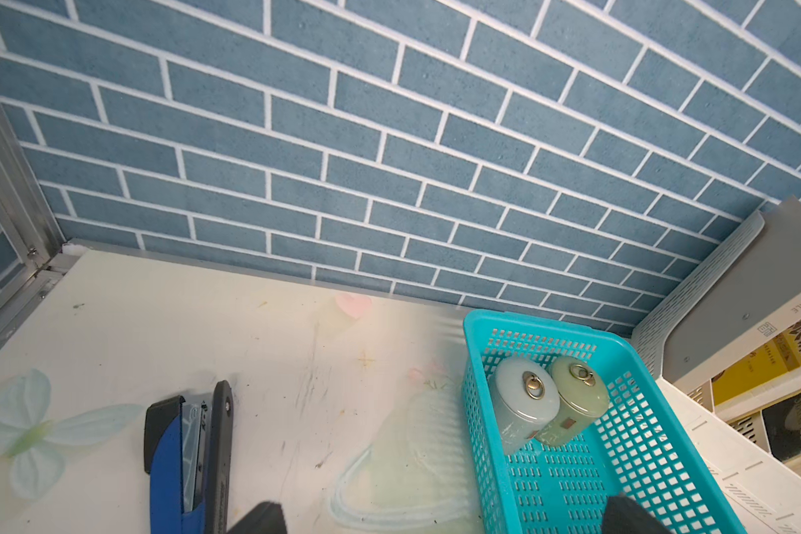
In the approach direction, what's the distance between the fingertips and the basket near (546, 489)? Reply in plain English.
Answer: About 8.2 in along the axis.
In the approach direction, what's the distance between the fingertips and the stapler near (188, 428)? Reply in plain English.
Answer: About 6.4 in along the axis.
In the approach direction, what's the distance between the fingertips and the grey canister near (526, 399)? Reply in plain English.
Answer: About 8.6 in along the axis.
How far should you strafe to line up with the grey canister near (526, 399)? Reply in plain English.
Answer: 3.4 in right to line up with the grey canister near (526, 399).
